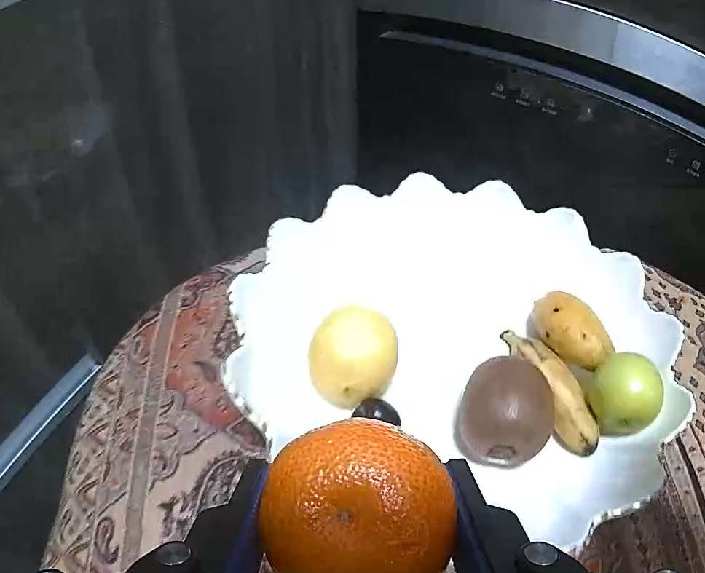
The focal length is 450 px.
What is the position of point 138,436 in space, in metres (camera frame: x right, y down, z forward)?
(-0.142, 0.094, 0.259)

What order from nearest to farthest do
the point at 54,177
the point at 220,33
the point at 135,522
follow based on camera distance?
1. the point at 135,522
2. the point at 54,177
3. the point at 220,33

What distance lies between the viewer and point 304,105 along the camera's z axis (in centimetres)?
52.1

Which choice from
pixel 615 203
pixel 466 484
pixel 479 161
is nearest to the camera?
pixel 466 484

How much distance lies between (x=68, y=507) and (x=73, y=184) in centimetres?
24.0

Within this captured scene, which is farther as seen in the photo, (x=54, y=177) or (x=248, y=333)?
(x=54, y=177)

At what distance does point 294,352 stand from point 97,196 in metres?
0.22

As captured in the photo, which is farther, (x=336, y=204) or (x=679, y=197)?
(x=679, y=197)

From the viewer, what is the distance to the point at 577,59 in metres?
0.36

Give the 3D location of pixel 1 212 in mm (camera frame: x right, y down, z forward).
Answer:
(-253, -65, 251)

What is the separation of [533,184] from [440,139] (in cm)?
12.0

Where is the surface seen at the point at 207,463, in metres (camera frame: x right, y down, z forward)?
(-0.089, 0.105, 0.247)

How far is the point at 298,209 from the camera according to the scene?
0.60 metres

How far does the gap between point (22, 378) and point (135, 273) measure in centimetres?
14.7

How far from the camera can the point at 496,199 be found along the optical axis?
1.122 feet

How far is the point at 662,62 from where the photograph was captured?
304 mm

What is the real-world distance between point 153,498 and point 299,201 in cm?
43.9

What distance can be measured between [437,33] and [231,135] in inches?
9.59

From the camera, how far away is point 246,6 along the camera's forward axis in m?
0.37

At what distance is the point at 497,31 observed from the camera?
1.271ft

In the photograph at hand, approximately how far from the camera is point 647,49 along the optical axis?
30.5cm

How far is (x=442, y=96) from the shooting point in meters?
0.47

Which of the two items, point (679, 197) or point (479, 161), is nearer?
point (679, 197)
